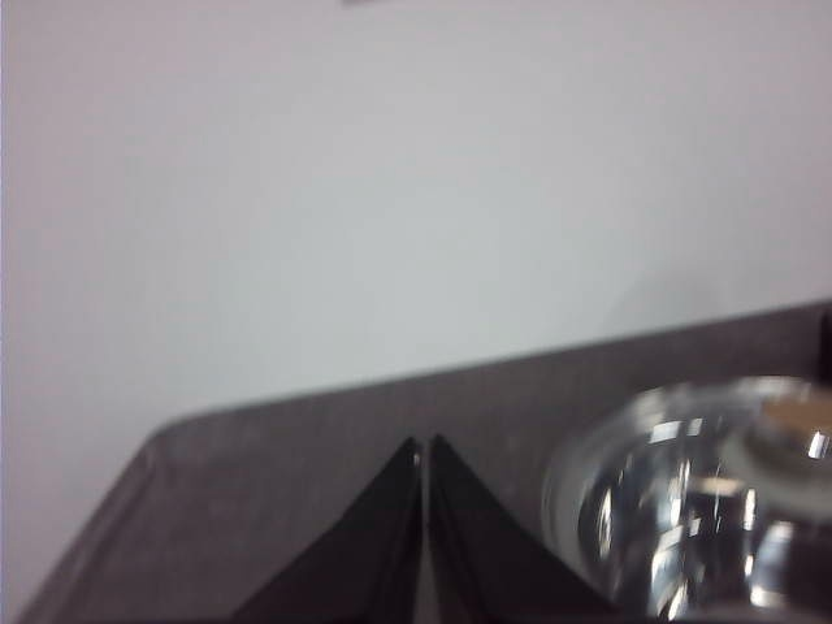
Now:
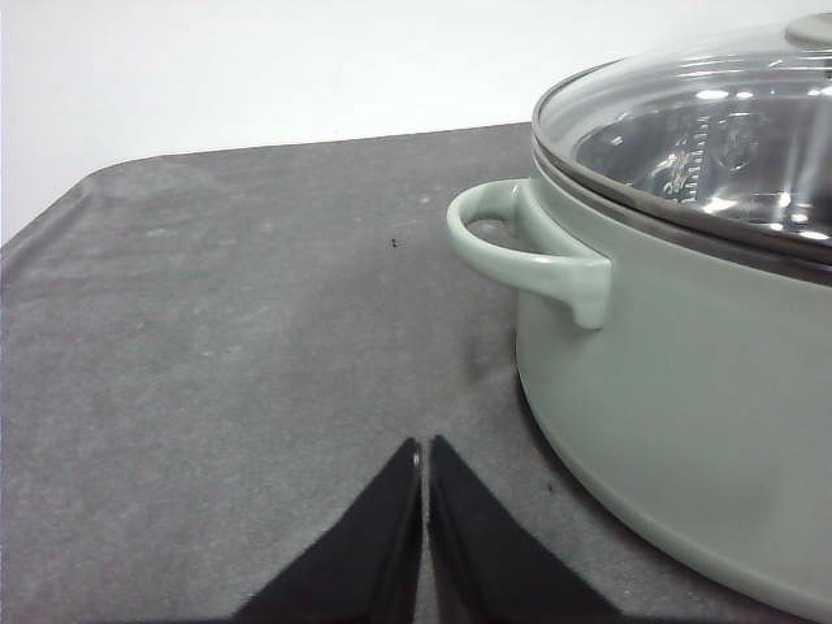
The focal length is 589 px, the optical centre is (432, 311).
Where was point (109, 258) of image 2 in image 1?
[179, 545]
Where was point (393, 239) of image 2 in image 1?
hidden
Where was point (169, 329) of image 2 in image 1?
out of view
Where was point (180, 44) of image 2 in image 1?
[233, 324]
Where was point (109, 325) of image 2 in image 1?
out of view
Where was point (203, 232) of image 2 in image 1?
[258, 507]
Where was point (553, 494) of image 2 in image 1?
out of view
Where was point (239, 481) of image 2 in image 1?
out of view
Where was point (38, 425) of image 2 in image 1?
out of view
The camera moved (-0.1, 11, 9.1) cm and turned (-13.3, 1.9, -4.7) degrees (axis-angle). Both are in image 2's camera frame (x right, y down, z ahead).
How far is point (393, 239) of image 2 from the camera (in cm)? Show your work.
In image 1: hidden, so can't triangulate
Depth ≈ 48.4 cm
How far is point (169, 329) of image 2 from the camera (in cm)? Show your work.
In image 1: out of view, so can't triangulate
Depth ≈ 39.5 cm
